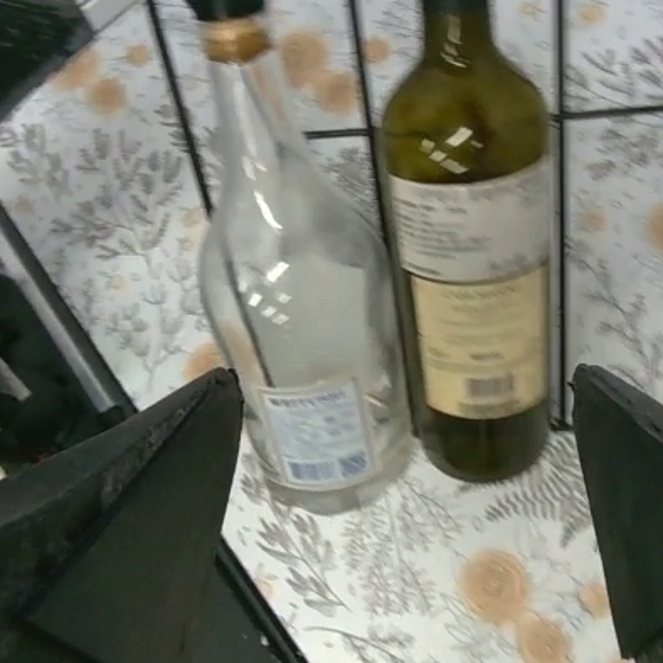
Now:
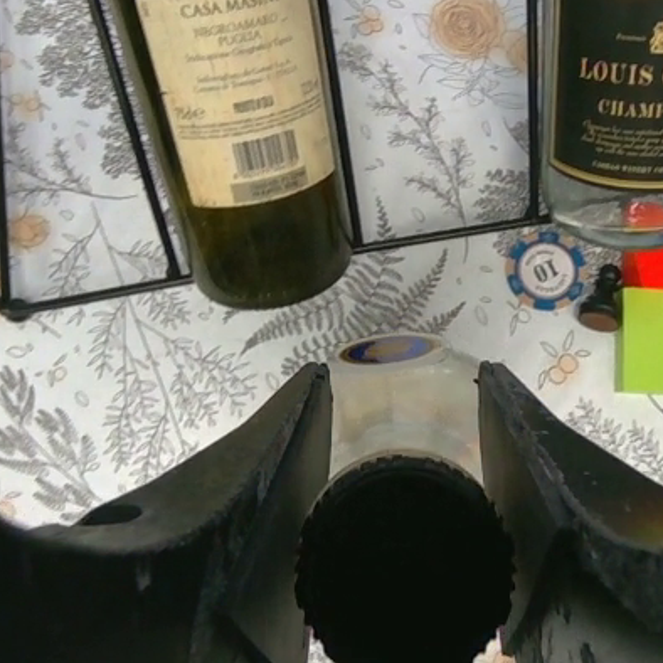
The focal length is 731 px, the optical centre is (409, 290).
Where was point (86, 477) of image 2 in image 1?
[326, 574]
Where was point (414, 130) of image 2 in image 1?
[621, 323]
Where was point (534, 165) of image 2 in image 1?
out of view
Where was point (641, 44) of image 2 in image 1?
out of view
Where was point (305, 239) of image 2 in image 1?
[524, 440]
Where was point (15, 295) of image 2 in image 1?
hidden
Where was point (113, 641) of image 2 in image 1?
on the gripper
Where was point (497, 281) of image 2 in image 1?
out of view
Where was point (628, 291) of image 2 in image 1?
out of view
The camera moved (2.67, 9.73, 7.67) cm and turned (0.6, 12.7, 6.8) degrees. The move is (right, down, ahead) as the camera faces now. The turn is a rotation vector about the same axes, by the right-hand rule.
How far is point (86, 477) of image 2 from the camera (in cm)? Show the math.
Same point in image 1: (326, 574)
Lens distortion: small
With the camera's turn undone = (326, 574) rotated by (-0.6, -12.7, -6.8) degrees = (192, 614)
Parallax in y = 614 − 477 = 137 px
Pixels from centre = 614 − 290 = 324 px
Depth = (focal length × move down − pixels from centre × move ahead) ÷ parallax = (731 × 9.73 − 324 × 7.67) ÷ 137 = (7112.63 − 2485.08) ÷ 137 = 4627.55 ÷ 137 = 33.8 cm
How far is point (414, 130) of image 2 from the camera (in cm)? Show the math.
Same point in image 1: (621, 323)
Lens distortion: small
With the camera's turn undone = (621, 323) rotated by (-0.6, -12.7, -6.8) degrees = (457, 314)
Parallax in y = 314 − 130 = 184 px
Pixels from centre = 314 − 290 = 24 px
Depth = (focal length × move down − pixels from centre × move ahead) ÷ parallax = (731 × 9.73 − 24 × 7.67) ÷ 184 = (7112.63 − 184.08) ÷ 184 = 6928.55 ÷ 184 = 37.7 cm
